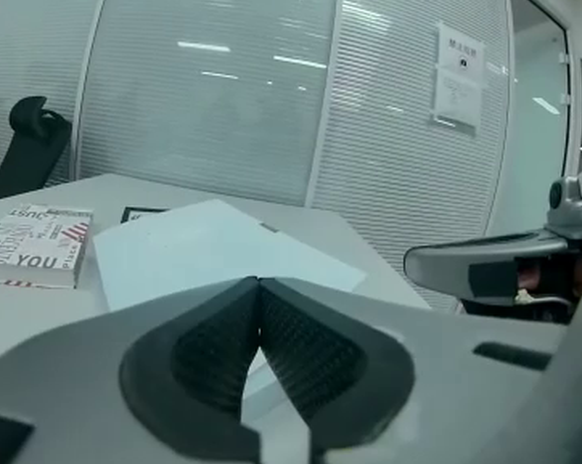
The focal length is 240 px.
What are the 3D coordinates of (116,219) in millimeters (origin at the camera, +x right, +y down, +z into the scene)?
(-419, -10, 506)

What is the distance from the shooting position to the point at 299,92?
86.6cm

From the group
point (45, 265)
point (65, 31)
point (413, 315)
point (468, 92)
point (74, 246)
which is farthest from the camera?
point (468, 92)

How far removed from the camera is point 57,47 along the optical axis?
58.7cm

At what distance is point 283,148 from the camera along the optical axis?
94.1 centimetres

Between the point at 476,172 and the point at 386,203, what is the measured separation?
0.575 metres

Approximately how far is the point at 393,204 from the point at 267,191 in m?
0.582

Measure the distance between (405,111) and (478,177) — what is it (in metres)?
0.582

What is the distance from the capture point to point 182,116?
83.0 centimetres

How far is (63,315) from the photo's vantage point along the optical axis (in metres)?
0.235

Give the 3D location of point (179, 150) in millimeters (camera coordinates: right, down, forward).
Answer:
(-455, -320, 879)

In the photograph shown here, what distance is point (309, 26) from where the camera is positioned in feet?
2.517

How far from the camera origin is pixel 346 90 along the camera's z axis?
2.938 ft

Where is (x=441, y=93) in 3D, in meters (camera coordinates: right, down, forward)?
(0.748, -0.605, 0.962)

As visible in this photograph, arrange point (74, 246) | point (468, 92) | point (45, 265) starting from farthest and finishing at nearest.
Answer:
1. point (468, 92)
2. point (74, 246)
3. point (45, 265)

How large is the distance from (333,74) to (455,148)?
2.377 ft

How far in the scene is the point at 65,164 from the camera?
0.806 metres

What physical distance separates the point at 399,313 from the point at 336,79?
1.035m

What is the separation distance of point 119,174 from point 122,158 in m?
0.075

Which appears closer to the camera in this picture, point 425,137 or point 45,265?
point 45,265

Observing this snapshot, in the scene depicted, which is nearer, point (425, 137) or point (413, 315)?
point (413, 315)

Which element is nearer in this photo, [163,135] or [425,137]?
[163,135]

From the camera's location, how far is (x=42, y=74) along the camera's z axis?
622 mm
